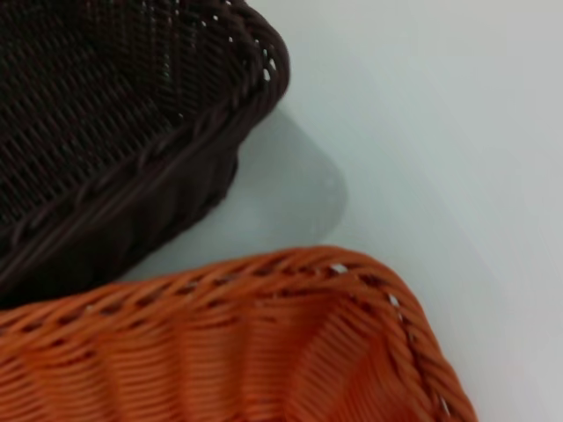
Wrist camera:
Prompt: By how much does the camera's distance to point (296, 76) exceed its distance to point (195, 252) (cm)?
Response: 5.2 centimetres

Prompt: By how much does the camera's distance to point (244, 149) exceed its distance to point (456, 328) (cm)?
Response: 4.1 centimetres

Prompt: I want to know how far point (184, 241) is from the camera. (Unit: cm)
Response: 28.7 centimetres

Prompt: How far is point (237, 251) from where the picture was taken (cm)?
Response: 28.5 centimetres

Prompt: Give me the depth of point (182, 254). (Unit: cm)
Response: 28.4 centimetres

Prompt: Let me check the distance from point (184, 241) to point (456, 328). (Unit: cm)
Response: 14.9 centimetres

